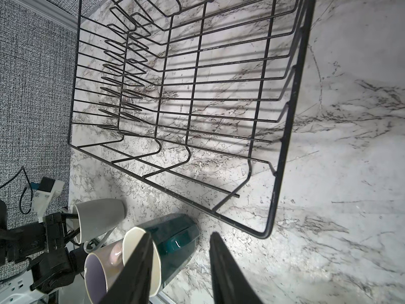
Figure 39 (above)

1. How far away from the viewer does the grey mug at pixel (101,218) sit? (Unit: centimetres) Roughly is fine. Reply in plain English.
The depth is 37 cm.
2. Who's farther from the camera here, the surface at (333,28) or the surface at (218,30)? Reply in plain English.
The surface at (218,30) is further.
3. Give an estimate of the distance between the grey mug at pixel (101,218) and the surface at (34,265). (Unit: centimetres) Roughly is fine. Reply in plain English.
My estimate is 21 cm.
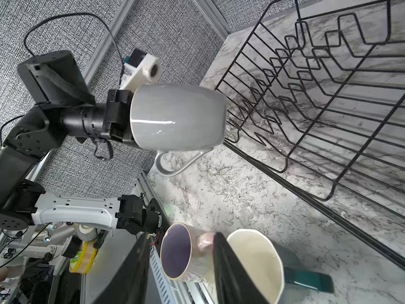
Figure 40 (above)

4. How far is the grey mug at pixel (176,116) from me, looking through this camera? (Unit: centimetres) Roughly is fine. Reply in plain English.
The camera is 18 cm from the grey mug at pixel (176,116).
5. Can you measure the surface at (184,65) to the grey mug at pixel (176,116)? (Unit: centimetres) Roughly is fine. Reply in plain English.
roughly 68 cm
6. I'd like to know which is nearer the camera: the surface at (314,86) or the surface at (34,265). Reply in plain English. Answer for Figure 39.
That's the surface at (314,86).
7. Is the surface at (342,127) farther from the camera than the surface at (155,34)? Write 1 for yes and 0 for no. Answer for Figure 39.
0
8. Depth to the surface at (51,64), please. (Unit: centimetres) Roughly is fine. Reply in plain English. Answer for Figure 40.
Its depth is about 19 cm.
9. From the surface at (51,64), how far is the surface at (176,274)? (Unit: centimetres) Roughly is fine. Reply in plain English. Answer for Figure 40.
Best guess: 36 cm.
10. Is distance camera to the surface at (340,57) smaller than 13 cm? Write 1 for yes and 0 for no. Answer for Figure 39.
0
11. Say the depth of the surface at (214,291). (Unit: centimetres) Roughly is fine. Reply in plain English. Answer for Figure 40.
About 35 cm.
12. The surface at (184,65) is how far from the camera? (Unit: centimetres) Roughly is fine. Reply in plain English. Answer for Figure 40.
Maybe 77 cm.
